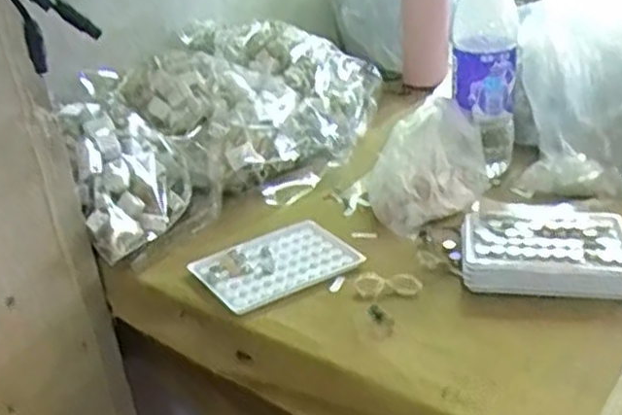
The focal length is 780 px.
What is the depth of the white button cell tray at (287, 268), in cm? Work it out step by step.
Endpoints: (187, 268), (366, 258)
Actual size ≈ 16.2 cm
Size in pixels = √((366 − 187)² + (268 − 258)²) = 179 px
Depth = focal length × actual size / size in pixels = 780 × 16.2 / 179 = 70.6 cm
